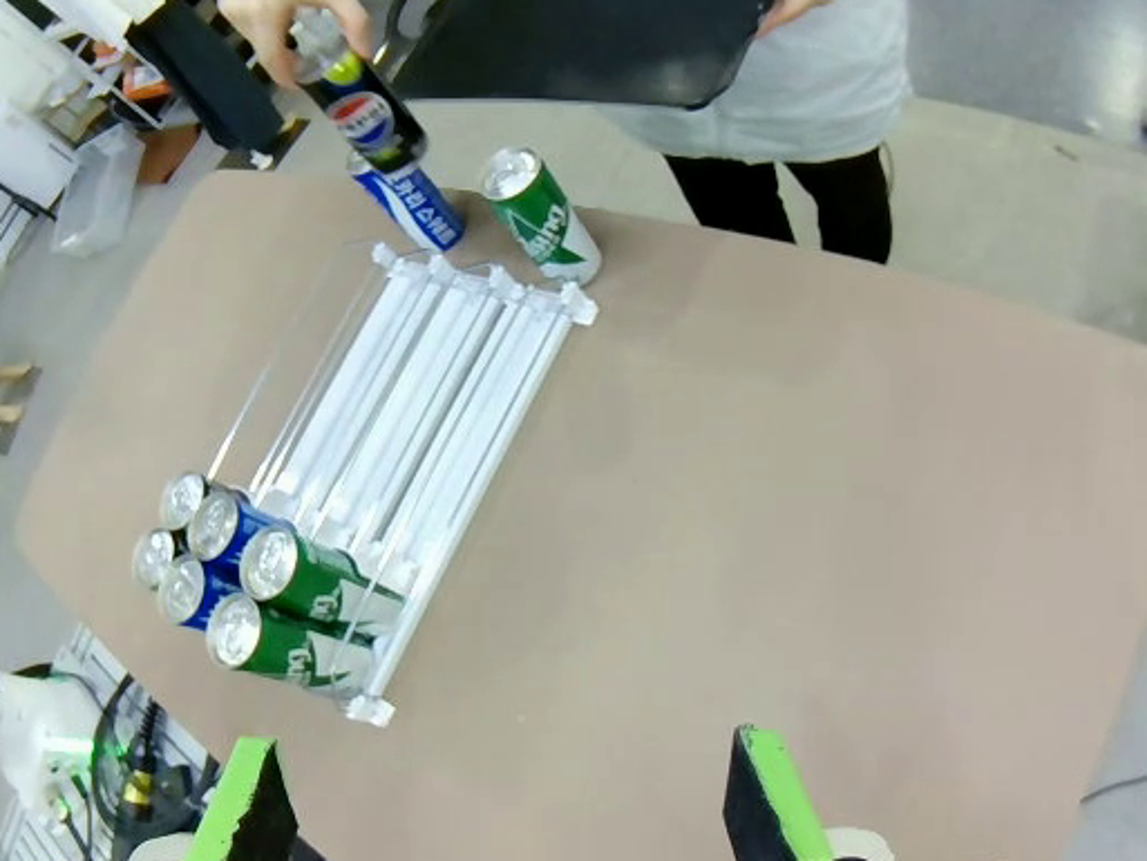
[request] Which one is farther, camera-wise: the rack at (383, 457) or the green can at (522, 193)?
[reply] rack
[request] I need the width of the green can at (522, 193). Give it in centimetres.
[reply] 4.9
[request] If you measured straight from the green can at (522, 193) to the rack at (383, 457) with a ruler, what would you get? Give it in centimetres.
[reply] 25.8
